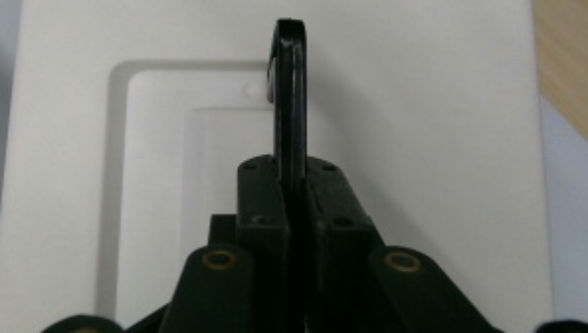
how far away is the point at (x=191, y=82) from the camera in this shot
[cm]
Roughly 13.9 cm.
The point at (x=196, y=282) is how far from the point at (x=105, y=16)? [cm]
Roughly 10.7 cm.
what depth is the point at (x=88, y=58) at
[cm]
Roughly 13.1 cm.
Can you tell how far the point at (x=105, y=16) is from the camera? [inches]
Roughly 5.3 in.
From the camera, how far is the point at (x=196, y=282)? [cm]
Roughly 6.5 cm.
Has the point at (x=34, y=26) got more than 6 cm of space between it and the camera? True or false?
True.
